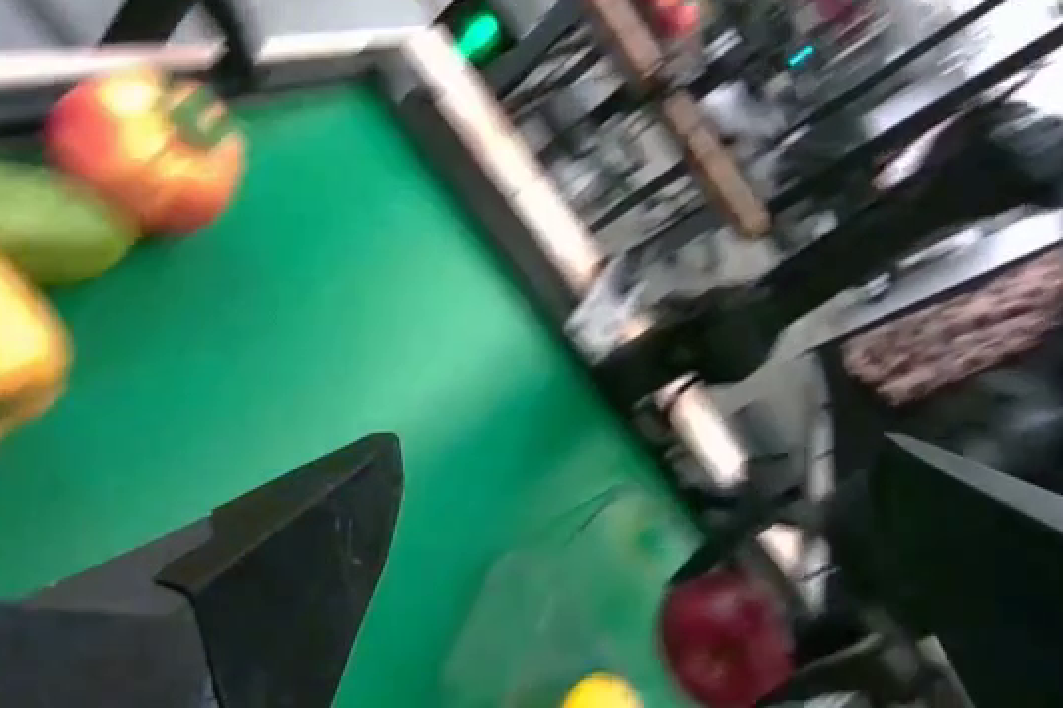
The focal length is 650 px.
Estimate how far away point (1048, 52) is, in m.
1.352
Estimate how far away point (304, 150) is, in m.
0.468
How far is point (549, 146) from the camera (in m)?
2.657
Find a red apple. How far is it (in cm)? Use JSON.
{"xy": [724, 627], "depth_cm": 31.9}
